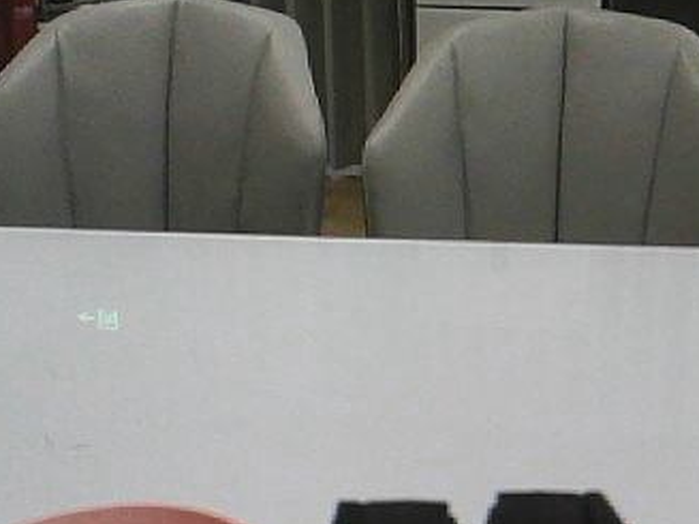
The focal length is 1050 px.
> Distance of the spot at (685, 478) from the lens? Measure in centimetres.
Around 52.4 centimeters.
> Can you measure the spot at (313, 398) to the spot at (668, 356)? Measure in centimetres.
23.2 centimeters
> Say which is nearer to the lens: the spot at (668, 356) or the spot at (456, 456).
It looks like the spot at (456, 456) is nearer.
